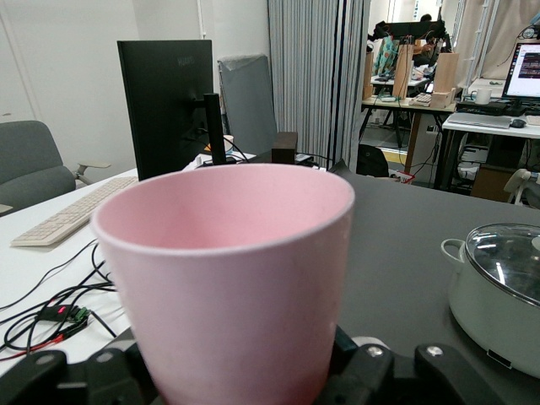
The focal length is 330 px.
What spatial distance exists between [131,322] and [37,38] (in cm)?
233.8

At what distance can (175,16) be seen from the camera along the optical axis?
211.5 centimetres

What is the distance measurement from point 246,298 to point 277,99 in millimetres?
2629

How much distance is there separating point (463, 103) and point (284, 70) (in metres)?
1.269

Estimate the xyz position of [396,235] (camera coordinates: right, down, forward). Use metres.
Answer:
(0.316, 0.076, 0.836)

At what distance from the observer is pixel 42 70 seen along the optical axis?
6.051ft

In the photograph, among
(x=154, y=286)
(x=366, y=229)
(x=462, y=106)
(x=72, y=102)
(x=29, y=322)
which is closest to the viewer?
(x=154, y=286)

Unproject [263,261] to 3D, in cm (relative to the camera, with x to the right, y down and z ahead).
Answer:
(-0.2, 1.1, 6.5)

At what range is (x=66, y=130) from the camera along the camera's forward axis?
1.999 meters

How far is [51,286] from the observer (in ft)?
2.281

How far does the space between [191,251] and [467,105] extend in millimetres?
2602

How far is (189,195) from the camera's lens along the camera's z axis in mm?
122

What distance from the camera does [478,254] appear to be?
518mm

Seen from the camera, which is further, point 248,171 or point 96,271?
point 96,271

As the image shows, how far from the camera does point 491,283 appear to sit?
472mm

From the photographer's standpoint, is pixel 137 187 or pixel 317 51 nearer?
pixel 137 187

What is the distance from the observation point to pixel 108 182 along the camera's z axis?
1.175m
